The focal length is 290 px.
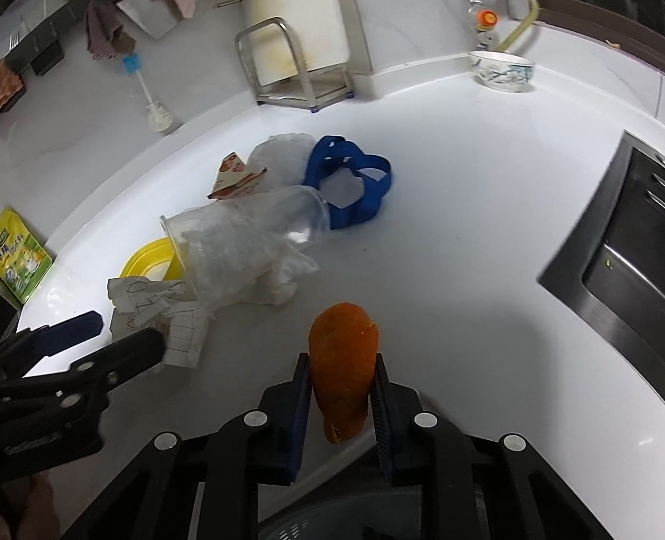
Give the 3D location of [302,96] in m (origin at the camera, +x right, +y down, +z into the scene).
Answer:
(-0.048, -0.278, 0.409)

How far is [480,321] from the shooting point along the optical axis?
137 millimetres

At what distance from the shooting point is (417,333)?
0.467 ft

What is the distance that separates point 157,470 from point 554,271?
8.16 inches

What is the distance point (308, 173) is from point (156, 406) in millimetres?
203

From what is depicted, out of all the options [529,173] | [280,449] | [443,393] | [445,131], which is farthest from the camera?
[445,131]

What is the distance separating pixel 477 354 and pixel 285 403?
9.6cm

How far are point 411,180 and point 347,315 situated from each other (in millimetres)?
161

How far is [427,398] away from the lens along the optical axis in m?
0.120

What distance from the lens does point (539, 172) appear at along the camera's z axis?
20.5 centimetres

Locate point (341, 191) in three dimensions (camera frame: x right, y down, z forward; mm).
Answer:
(7, -65, 237)

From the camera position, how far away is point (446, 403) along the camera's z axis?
0.115 metres

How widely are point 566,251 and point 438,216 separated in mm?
95

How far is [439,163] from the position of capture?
0.777 ft

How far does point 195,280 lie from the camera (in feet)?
0.521

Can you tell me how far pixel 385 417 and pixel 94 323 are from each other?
20.2 cm

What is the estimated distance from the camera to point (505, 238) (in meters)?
0.168

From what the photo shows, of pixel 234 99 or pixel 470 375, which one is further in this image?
pixel 234 99

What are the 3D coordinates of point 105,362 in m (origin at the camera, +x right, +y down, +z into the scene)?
(-0.096, 0.036, 0.092)

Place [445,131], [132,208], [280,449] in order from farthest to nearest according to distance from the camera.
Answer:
[132,208] → [445,131] → [280,449]

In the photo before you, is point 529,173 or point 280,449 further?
point 529,173

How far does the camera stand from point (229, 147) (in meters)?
0.393

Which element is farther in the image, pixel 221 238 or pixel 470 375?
pixel 221 238
